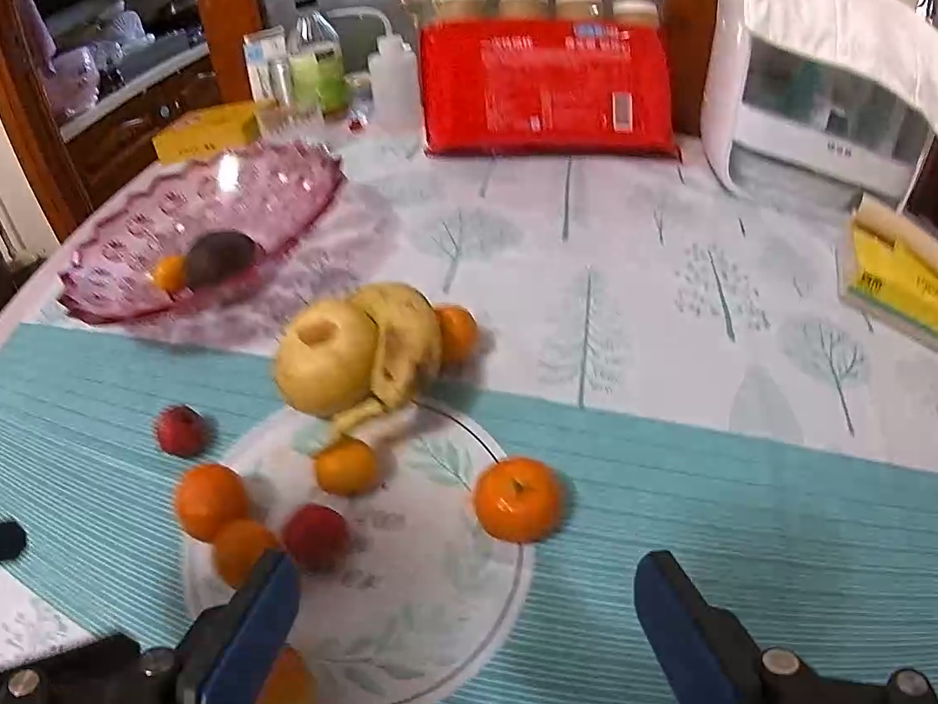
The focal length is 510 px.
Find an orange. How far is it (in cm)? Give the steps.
Location: (517, 499)
Opposite edges: (471, 500), (568, 500)
Size in the image = 568 - 471 = 97 px
Actual size: about 4.8 cm
Depth = focal length * actual size / size in the image = 510 * 4.8 / 97 = 25.2 cm
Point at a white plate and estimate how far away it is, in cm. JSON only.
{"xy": [415, 594], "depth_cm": 25.1}
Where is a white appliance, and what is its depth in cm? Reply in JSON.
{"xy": [833, 85], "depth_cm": 32.9}
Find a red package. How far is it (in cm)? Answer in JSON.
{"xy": [543, 89], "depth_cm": 46.1}
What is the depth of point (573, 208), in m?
0.46
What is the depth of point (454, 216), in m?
0.45
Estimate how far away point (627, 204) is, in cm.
46.0
